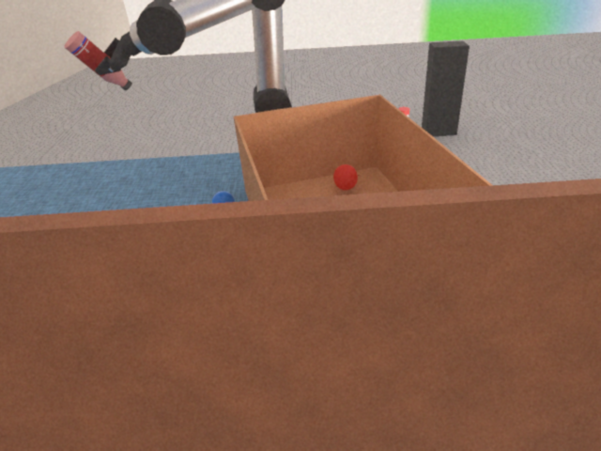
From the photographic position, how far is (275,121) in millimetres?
1171

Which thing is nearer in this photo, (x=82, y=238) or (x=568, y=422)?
(x=82, y=238)

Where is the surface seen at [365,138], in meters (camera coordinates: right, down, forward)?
(0.186, -0.247, 1.265)

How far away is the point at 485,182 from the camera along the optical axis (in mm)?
804

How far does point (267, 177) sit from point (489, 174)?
180.3 cm

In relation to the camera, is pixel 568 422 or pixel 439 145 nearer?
pixel 568 422

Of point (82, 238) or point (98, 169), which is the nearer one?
point (82, 238)

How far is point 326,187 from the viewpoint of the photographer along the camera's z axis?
125.0cm

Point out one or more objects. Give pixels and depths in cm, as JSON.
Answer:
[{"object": "bottle", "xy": [94, 58], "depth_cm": 115.0}]

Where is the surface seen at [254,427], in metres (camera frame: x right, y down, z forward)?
(-0.046, 0.208, 0.464)

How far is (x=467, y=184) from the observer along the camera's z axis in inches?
34.02

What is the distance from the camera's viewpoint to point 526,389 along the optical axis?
0.438 meters

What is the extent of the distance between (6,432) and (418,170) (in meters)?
0.897

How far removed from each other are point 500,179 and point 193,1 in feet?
6.721

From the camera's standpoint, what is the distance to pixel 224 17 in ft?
3.574

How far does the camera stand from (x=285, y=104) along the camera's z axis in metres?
1.250

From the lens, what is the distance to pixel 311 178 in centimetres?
129.2

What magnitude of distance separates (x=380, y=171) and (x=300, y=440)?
94.0cm
